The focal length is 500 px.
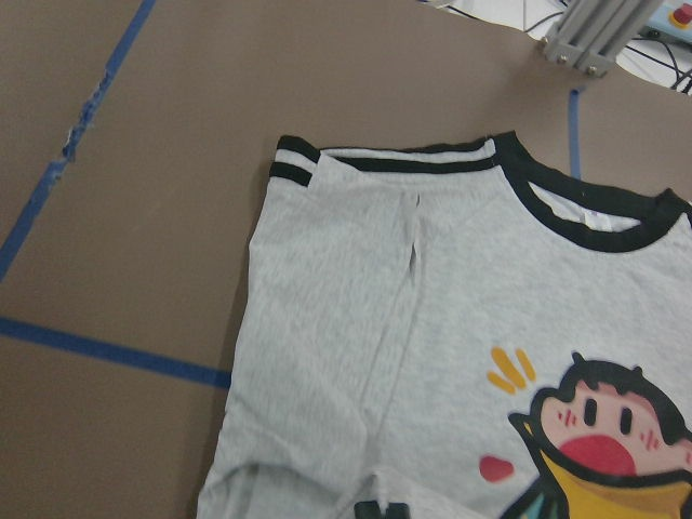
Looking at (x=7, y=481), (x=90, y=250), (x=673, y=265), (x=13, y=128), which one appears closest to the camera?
(x=7, y=481)

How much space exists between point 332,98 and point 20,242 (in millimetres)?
258

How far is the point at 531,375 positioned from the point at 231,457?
8.22 inches

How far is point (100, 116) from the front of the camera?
0.371 m

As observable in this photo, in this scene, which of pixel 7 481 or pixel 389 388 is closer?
pixel 7 481

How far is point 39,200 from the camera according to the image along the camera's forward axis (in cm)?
33.2

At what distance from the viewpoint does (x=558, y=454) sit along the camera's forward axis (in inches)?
13.09

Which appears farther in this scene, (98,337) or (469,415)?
(469,415)

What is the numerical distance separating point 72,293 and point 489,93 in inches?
15.31

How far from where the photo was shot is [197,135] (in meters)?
0.383

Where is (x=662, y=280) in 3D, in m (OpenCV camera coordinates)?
(0.263, 0.015, 0.418)

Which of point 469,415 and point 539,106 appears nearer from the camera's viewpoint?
point 469,415

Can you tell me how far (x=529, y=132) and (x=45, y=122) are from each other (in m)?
0.398

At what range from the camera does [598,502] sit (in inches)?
12.75

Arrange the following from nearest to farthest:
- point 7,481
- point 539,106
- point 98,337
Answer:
point 7,481 < point 98,337 < point 539,106

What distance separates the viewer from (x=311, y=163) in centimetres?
38.9

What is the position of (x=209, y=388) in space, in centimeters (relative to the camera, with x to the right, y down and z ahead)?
(-8.3, 7.7, 30.5)

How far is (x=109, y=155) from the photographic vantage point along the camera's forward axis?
359 mm

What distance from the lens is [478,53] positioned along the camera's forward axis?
19.51 inches

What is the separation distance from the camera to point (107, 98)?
0.379 meters

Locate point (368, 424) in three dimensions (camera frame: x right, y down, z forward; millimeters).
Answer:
(13, 101, 314)

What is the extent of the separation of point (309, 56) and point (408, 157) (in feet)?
0.426

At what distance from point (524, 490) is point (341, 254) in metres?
0.195
